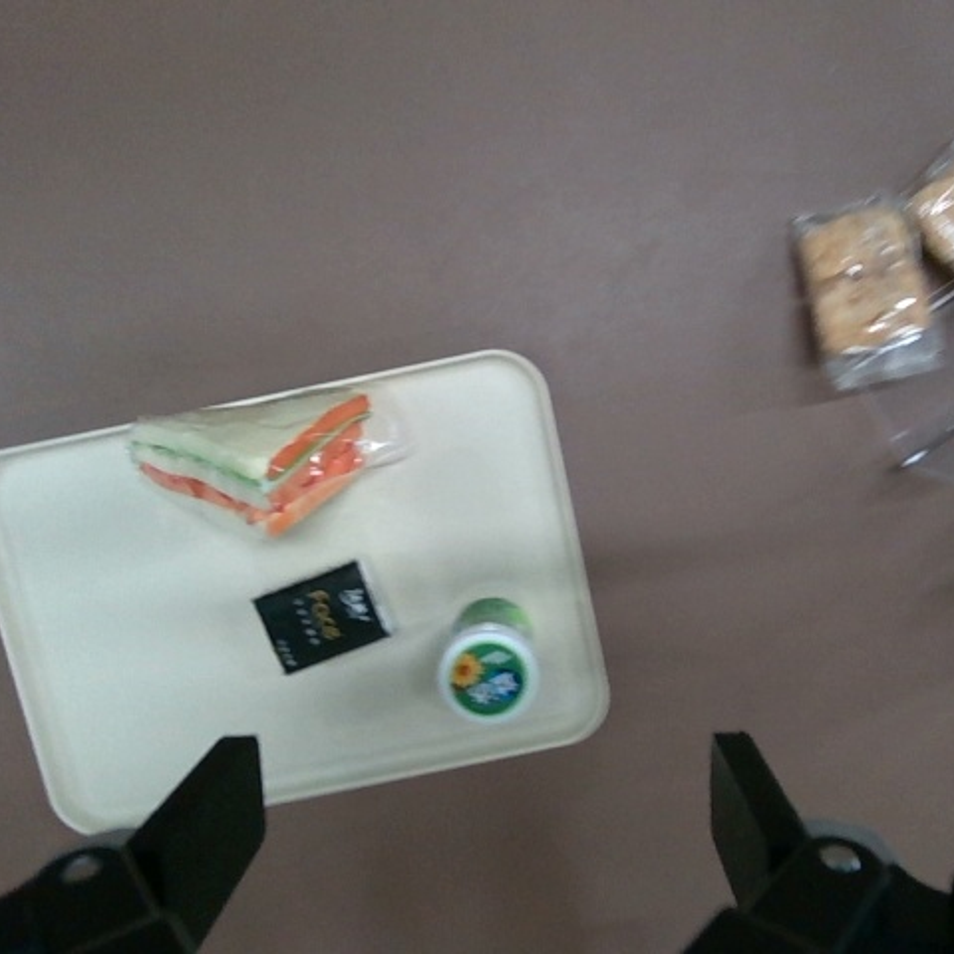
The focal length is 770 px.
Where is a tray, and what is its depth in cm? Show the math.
Location: (116, 638)
Opposite edges: (7, 653), (578, 537)
Span in the image = √((578 − 7)² + (653 − 537)²) = 583 px
True span ≈ 39.1 cm
Distance from the camera = focal length × true span / span in the image = 770 × 39.1 / 583 = 51.6 cm
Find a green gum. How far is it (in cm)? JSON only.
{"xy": [487, 670], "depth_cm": 42.8}
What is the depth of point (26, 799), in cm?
52.1
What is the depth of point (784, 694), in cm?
52.6
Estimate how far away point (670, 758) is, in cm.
53.0
